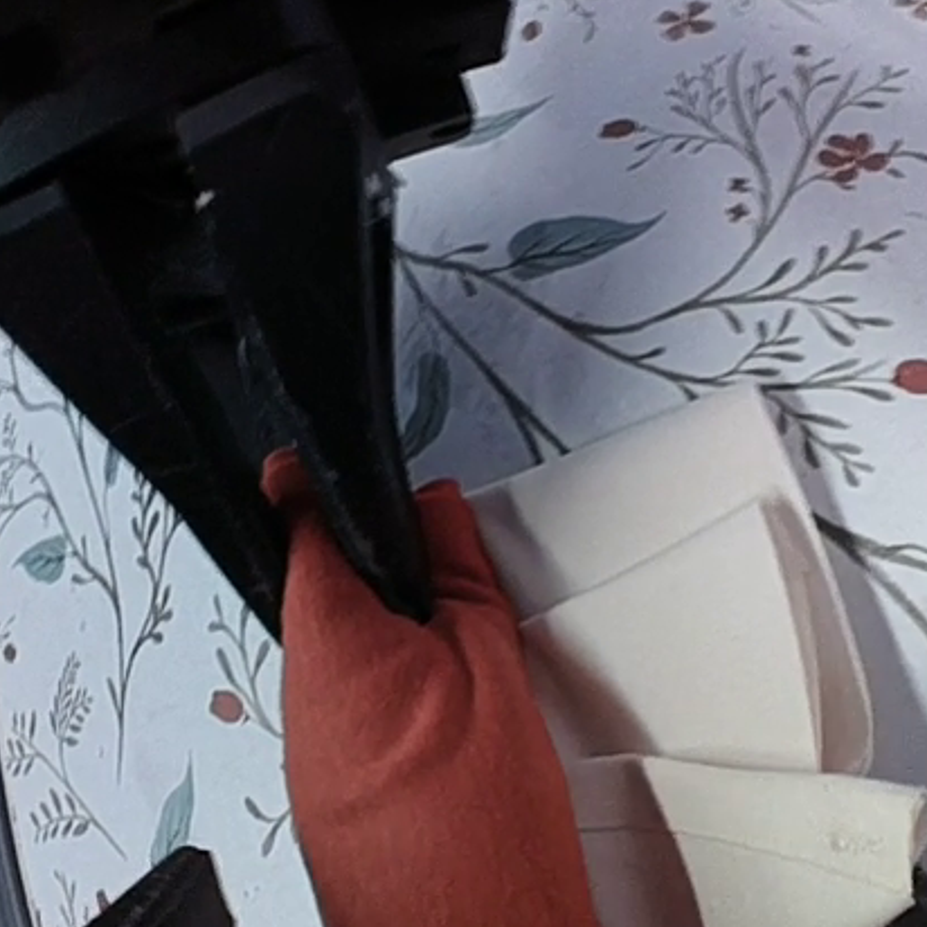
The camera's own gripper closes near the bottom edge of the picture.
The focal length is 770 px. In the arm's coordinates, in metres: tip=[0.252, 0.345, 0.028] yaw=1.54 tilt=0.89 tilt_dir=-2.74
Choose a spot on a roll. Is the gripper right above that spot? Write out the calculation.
Roll: at (448, 817)
Where the gripper would land: (506, 888)
Error right in the image ≈ 0.000 m
Error up in the image ≈ 0.011 m
Image right, in the arm's axes = (cos(yaw), sin(yaw)) = (cos(1.54), sin(1.54)) = (0.031, 1.000)
Image up, in the arm's axes = (-sin(yaw), cos(yaw)) = (-1.000, 0.031)
Move = error right × image right + error up × image up = 0.000 × (0.031, 1.000) + 0.011 × (-1.000, 0.031) = (-0.011, 0.000) m
New position = tip + move = (0.252, 0.345) + (-0.011, 0.000) = (0.241, 0.345) m
Length of the move = √((-0.011)² + 0.000²) = 0.011 m
Lined up (within 0.02 m)? 0.011 < 0.02, so yes
